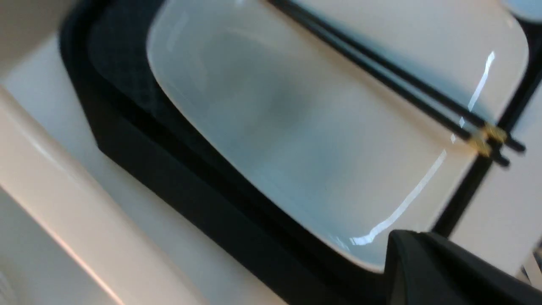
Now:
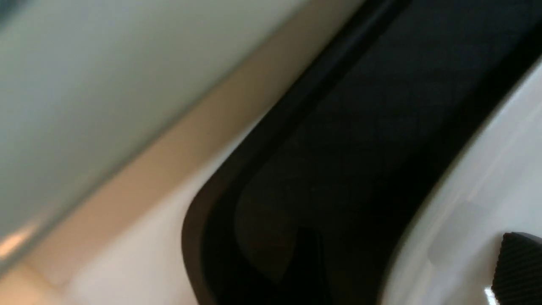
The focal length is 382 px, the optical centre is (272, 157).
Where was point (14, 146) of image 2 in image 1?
out of view
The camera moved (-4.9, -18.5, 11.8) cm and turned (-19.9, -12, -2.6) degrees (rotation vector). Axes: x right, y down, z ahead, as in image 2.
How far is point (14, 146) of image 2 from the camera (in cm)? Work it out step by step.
Same point in image 1: out of view, so can't triangulate
Estimated depth ~ 11.0 cm
